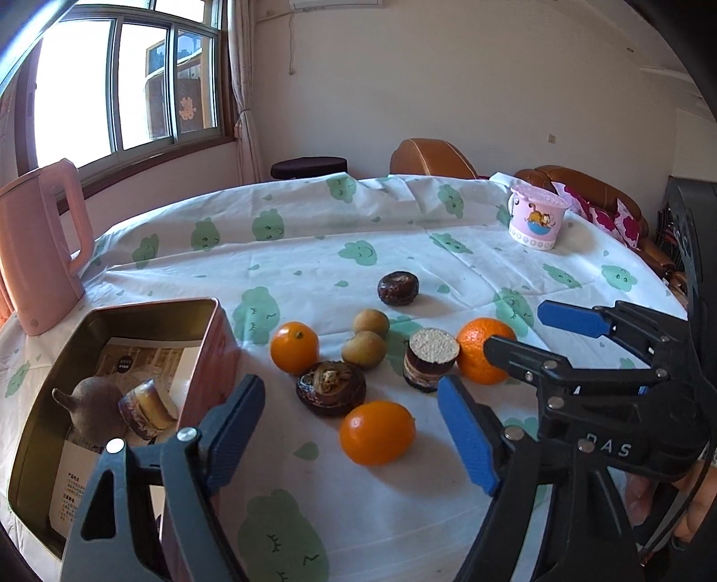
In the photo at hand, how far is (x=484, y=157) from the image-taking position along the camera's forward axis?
2.035 meters

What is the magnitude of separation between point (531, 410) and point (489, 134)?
8.662 ft

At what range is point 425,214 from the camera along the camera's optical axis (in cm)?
38.4

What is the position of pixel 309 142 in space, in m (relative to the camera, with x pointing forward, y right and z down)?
(2.088, -0.365, -1.446)

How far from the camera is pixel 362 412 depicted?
12.8 centimetres

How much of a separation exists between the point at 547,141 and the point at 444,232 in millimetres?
2742

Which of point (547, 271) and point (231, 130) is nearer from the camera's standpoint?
point (547, 271)

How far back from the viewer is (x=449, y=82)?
1.645 m

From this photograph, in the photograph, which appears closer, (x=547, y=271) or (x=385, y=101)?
(x=547, y=271)

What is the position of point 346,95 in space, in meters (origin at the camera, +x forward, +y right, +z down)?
(1.821, -0.036, -1.791)

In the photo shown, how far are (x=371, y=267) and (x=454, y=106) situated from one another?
2.421 meters

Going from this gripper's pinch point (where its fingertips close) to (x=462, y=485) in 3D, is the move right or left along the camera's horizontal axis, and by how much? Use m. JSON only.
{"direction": "right", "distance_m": 0.061}

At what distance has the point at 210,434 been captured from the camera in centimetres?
7.1

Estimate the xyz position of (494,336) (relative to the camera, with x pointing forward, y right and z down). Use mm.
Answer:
(136, 79, 17)

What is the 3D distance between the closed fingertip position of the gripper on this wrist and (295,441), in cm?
5.4

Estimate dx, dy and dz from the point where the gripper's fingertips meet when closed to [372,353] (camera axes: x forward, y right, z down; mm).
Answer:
(46, 14, -5)

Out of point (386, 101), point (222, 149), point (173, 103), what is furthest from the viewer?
point (386, 101)

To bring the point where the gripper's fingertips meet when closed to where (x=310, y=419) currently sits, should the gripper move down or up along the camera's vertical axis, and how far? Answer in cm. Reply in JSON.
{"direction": "down", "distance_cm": 3.3}

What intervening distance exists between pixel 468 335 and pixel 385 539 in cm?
13.0

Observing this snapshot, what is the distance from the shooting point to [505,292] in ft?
0.819

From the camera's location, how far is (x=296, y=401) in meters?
0.165

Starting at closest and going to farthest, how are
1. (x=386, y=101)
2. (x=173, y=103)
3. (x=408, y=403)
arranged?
(x=408, y=403)
(x=173, y=103)
(x=386, y=101)

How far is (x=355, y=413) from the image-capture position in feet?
0.422

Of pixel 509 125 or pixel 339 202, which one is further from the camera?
pixel 509 125

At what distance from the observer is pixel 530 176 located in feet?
6.025

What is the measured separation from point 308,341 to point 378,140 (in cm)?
241.1

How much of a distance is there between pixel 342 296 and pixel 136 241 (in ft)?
1.065
